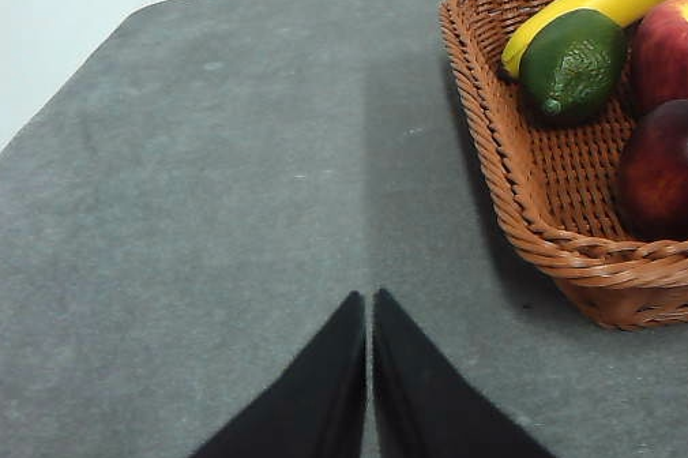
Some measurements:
1. What's the actual width across the green fruit at x=572, y=63 (inches)? Roughly is fine.
2
2. In this picture, how far from the camera is the wicker basket at x=548, y=176 (inches)? Roughly is fine.
13
